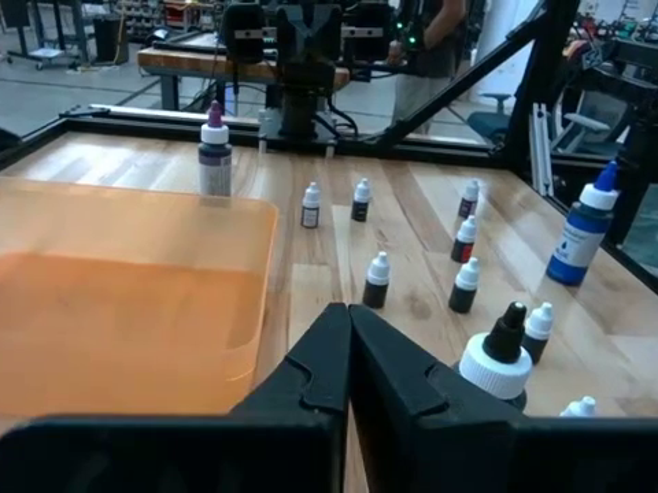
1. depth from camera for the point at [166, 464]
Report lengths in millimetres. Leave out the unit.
35
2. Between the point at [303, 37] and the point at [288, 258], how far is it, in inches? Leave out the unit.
10.7
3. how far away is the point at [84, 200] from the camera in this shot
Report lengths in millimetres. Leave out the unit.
354
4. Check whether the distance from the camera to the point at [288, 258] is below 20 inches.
yes
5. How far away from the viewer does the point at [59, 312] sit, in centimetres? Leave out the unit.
30.1
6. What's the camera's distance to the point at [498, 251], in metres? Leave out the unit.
0.453
